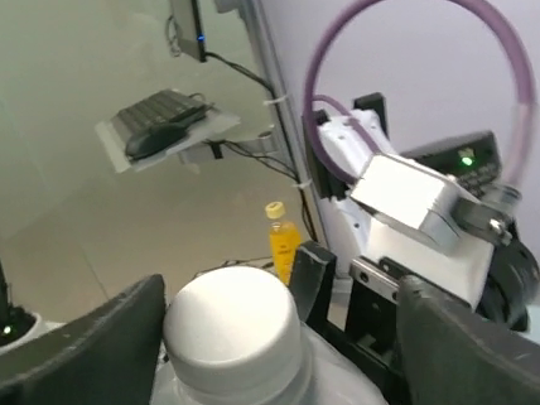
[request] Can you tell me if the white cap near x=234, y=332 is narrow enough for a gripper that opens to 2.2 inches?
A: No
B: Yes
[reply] B
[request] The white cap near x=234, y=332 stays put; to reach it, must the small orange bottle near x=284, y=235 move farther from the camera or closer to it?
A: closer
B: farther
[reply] A
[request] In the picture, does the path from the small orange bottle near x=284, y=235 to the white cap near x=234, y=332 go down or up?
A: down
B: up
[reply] A
